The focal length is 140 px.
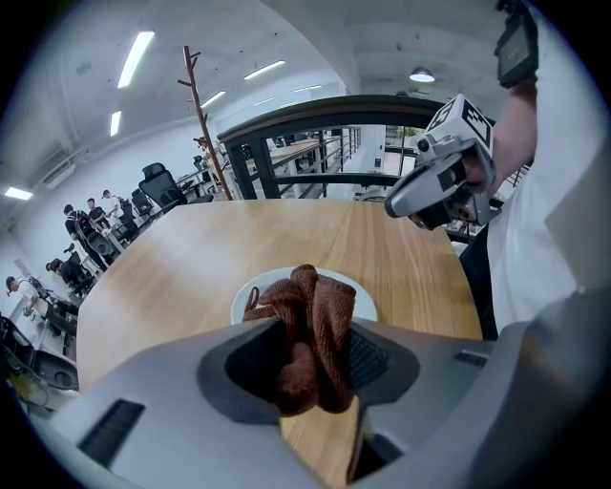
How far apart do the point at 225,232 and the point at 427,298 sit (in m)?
0.470

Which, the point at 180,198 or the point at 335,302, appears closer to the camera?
the point at 335,302

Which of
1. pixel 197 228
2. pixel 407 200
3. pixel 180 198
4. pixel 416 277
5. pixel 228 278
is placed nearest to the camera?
pixel 407 200

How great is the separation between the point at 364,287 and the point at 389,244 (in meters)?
0.105

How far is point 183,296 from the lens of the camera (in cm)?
24.1

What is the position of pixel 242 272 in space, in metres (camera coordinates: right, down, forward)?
(-0.124, 0.056, 0.263)

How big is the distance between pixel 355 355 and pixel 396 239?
237 mm

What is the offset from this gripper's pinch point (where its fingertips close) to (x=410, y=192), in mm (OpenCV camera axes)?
(100, -107, 16)

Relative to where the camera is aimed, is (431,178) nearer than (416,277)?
Yes

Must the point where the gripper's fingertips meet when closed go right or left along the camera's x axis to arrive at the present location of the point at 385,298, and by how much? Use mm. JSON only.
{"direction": "right", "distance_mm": 100}

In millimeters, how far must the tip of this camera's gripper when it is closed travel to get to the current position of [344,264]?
136

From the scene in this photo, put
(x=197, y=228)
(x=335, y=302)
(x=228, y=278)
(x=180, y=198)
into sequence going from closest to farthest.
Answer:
1. (x=335, y=302)
2. (x=228, y=278)
3. (x=197, y=228)
4. (x=180, y=198)

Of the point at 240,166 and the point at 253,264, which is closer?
the point at 253,264

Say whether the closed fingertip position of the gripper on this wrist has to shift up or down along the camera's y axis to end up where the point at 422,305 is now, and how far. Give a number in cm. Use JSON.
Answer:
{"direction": "down", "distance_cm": 3.0}

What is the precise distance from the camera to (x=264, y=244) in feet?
1.010

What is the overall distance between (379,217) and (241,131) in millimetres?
557

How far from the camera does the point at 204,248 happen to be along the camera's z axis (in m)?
0.344

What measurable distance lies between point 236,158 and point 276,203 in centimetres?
36.0

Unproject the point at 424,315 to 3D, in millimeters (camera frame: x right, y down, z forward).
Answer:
(154, 94, 147)

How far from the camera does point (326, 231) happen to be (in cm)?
30.1

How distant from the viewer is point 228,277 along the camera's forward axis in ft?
0.855

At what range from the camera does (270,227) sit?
1.143ft

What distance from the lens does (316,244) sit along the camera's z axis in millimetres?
279

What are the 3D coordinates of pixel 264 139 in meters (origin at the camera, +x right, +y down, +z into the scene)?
(-0.154, -0.383, 0.452)

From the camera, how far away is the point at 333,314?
0.087 meters

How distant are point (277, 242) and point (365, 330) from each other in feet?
0.840

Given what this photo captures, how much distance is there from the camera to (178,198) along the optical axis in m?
1.503
